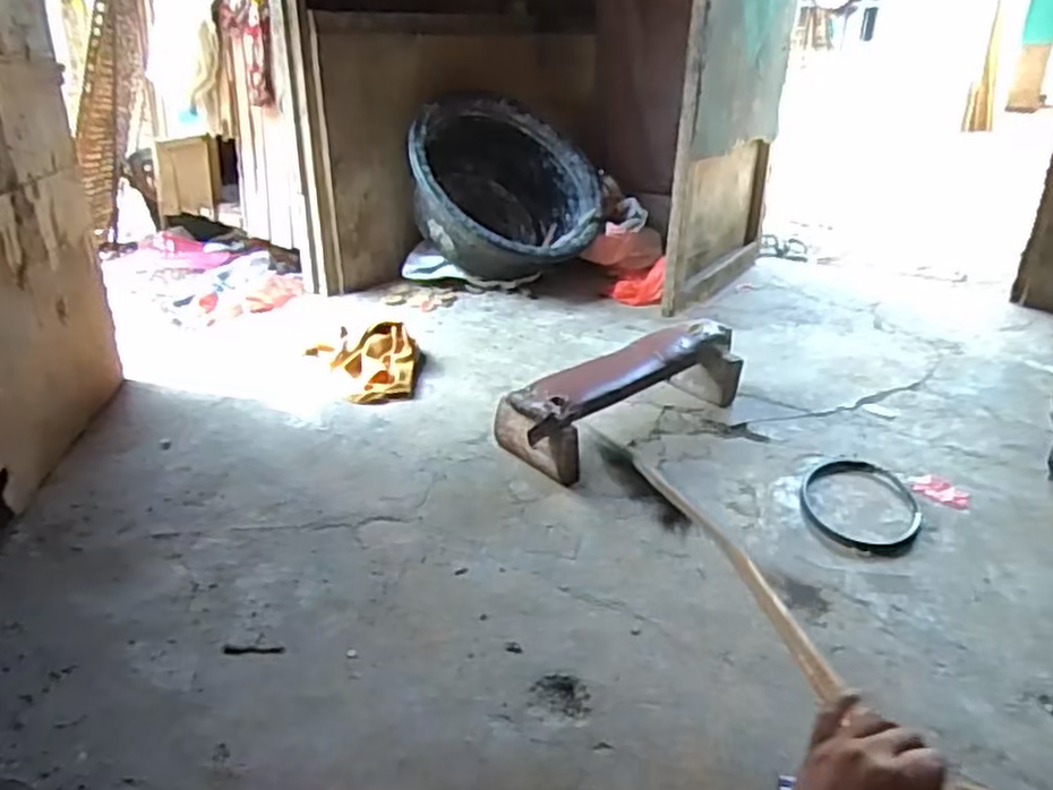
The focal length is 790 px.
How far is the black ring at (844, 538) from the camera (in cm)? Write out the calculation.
Edge pixels: (800, 506), (920, 507)
Real size ≈ 22.7 cm
Size in pixels = √((920 - 800)² + (507 - 506)²) = 120 px
Distance = focal length × real size / size in pixels = 790 × 22.7 / 120 = 149.4 cm
